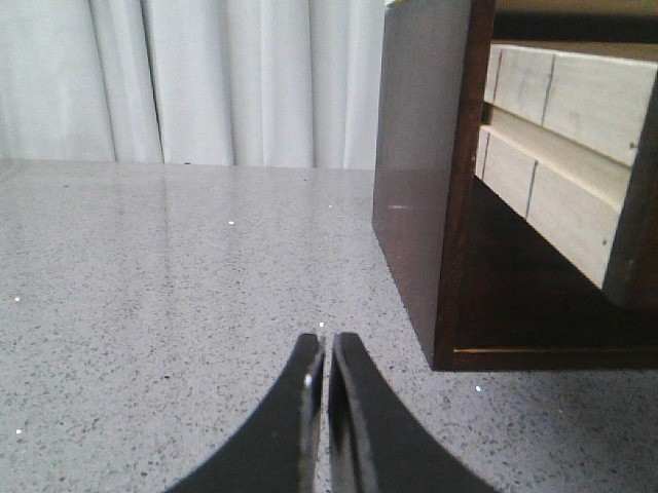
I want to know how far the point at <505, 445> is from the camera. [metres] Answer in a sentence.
The depth of the point at <505, 445> is 0.243 m.

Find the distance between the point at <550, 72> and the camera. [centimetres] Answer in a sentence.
The point at <550, 72> is at a depth of 17.8 cm.

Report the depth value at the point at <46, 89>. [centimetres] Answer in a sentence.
The estimated depth of the point at <46, 89> from the camera is 71.4 cm.

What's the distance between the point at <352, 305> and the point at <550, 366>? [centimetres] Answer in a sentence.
The segment joining the point at <352, 305> and the point at <550, 366> has a length of 13.4 cm.

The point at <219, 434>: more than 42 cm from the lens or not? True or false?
False

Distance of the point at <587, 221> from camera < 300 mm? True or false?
True

